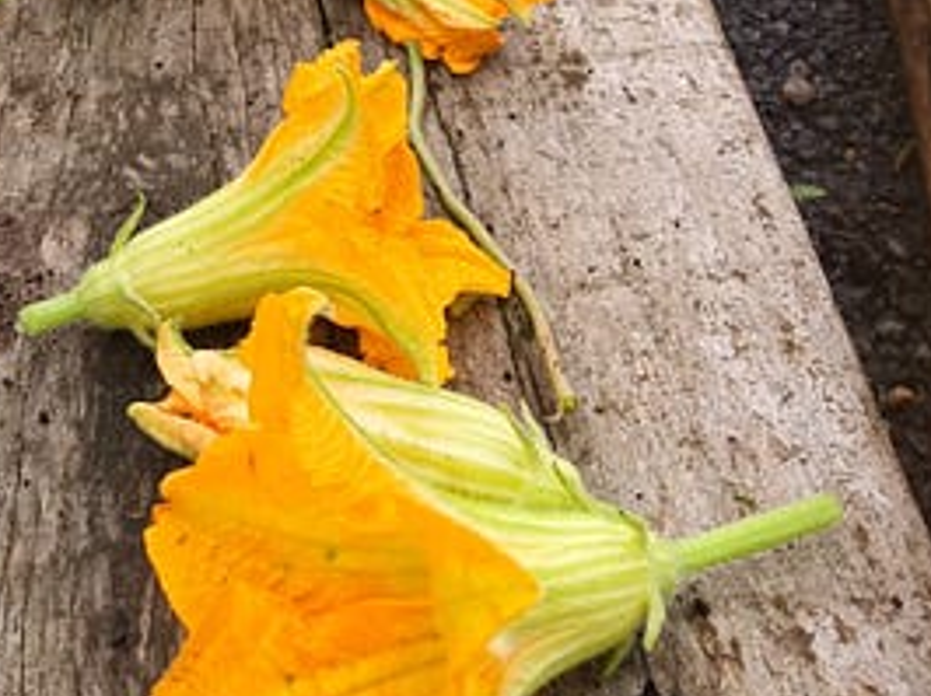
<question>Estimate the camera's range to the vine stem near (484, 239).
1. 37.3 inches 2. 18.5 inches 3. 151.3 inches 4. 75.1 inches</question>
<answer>2. 18.5 inches</answer>
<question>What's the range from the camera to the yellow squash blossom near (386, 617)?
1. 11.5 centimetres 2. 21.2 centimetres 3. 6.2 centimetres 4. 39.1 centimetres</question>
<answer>4. 39.1 centimetres</answer>
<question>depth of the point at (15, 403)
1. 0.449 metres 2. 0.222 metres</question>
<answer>1. 0.449 metres</answer>
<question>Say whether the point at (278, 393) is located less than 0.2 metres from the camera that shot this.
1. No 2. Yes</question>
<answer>1. No</answer>
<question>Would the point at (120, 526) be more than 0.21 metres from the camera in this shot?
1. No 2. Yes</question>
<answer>2. Yes</answer>
